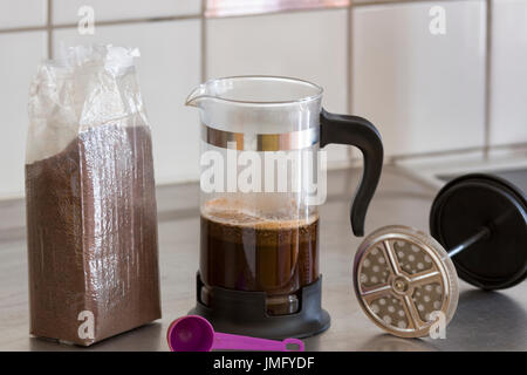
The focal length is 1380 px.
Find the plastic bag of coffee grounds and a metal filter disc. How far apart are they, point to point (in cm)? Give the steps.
Plastic bag of coffee grounds: at (89, 198), depth ≈ 104.0 cm
Metal filter disc: at (404, 280), depth ≈ 106.5 cm
Offset across the image ≈ 24.7 cm
Depth offset = 106.5 − 104.0 = 2.5 cm
Total distance = √(offset across the image² + depth offset²) = √(24.7² + 2.5²) = 24.8 cm
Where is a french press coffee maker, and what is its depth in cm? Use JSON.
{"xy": [268, 200], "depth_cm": 107.6}
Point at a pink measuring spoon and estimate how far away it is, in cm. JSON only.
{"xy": [213, 340], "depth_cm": 105.7}
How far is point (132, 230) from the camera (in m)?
1.079
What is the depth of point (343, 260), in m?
1.270
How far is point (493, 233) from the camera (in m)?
1.160
